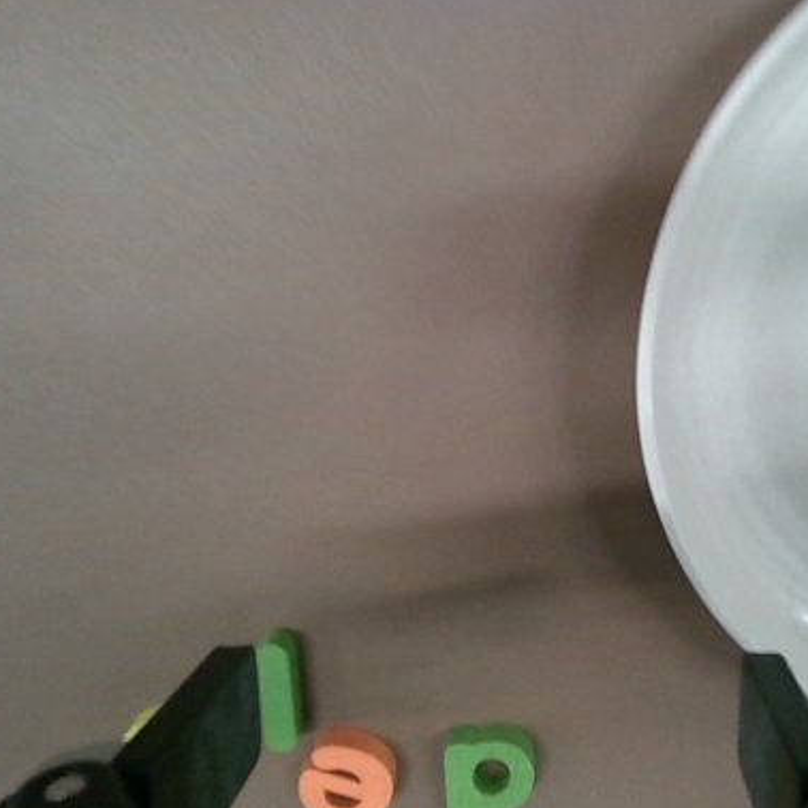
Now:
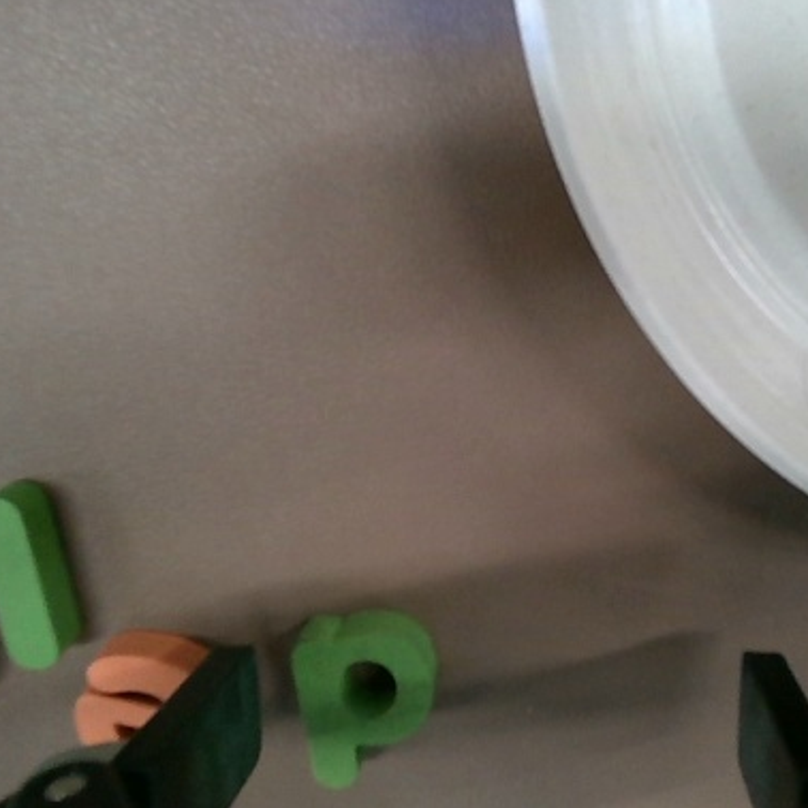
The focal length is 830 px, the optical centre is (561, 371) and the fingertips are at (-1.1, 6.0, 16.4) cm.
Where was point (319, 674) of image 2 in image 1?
[460, 766]
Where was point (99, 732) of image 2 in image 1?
[314, 795]
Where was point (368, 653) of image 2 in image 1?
[493, 753]
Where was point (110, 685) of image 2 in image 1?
[325, 764]
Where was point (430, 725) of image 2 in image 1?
[530, 801]
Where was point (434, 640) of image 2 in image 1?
[535, 745]
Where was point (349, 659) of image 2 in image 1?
[480, 757]
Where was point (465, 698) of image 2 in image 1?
[552, 784]
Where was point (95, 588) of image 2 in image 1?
[317, 698]
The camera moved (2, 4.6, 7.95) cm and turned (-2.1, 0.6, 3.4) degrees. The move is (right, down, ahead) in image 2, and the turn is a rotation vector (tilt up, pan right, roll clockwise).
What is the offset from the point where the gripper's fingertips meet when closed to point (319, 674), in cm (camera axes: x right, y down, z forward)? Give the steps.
Match in image 1: (460, 766)
Lens distortion: small
Corrected for the turn = (460, 766) rotated by (2.1, -0.6, -3.4) degrees = (475, 735)
Disparity in x = 475 - 319 = 156 px
Pixels from centre = 475 - 561 = -86 px
Depth = (focal length × move right - pixels from centre × move ahead) / disparity = (830 × 2 - (-86) × 7.95) / 156 = (1660 - (-683.7)) / 156 = 2343.7 / 156 = 15.0 cm
Right of the camera = (x - centre x) × depth / focal length = (319 - 561) × 15.0 / 830 = -4.4 cm
Down from the camera = (y - centre y) × depth / focal length = (674 - 371) × 15.0 / 830 = 5.5 cm
Offset = (right, down, depth) - fingertips = (-4.4, 5.5, 15.0) - (-1.1, 6.0, 16.4) = (-3.3, -0.5, -1.4) cm
Would the fingertips close on that exact spot? maybe
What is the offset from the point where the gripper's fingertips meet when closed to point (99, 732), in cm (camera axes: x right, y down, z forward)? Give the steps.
Match in image 1: (314, 795)
Lens distortion: small
Corrected for the turn = (314, 795) rotated by (2.1, -0.6, -3.4) degrees = (333, 772)
Disparity in x = 333 - 99 = 234 px
Pixels from centre = 333 - 561 = -228 px
Depth = (focal length × move right - pixels from centre × move ahead) / disparity = (830 × 2 - (-228) × 7.95) / 234 = (1660 - (-1812.6)) / 234 = 3472.6 / 234 = 14.8 cm
Right of the camera = (x - centre x) × depth / focal length = (99 - 561) × 14.8 / 830 = -8.2 cm
Down from the camera = (y - centre y) × depth / focal length = (732 - 371) × 14.8 / 830 = 6.4 cm
Offset = (right, down, depth) - fingertips = (-8.2, 6.4, 14.8) - (-1.1, 6.0, 16.4) = (-7.1, 0.4, -1.6) cm
Would the fingertips close on that exact spot? no
